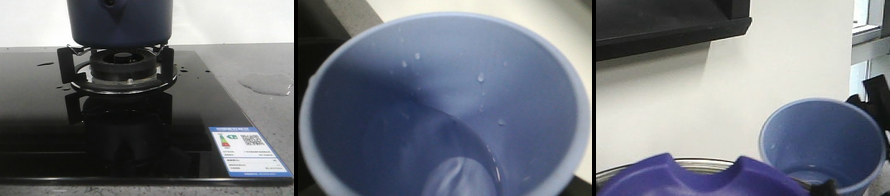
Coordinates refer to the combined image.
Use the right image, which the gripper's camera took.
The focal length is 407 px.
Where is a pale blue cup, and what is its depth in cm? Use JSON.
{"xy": [822, 141], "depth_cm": 34.0}
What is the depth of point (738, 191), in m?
0.097
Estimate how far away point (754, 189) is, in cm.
9.6
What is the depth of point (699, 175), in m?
0.101
